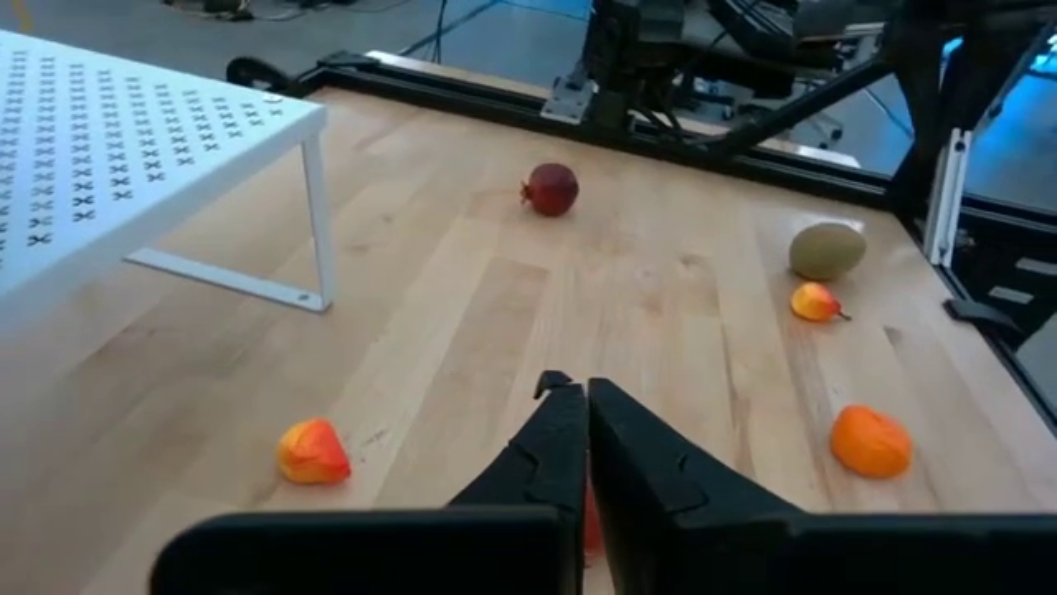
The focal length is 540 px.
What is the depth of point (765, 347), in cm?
39.8
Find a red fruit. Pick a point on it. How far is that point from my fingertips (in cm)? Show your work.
Where the fingertips would meet: at (582, 396), depth ≈ 11.0 cm
Red fruit: at (552, 189), depth ≈ 48.7 cm
Ahead = object depth − fingertip depth = 48.7 − 11.0 = 37.7 cm
Right of the fingertips ≈ 0.8 cm
Down from the fingertips ≈ -12.2 cm
Distance = √(ahead² + right² + down²) = √(37.7² + 0.8² + (-12.2)²) = 39.6 cm
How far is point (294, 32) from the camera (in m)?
3.617
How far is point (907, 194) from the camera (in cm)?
61.4
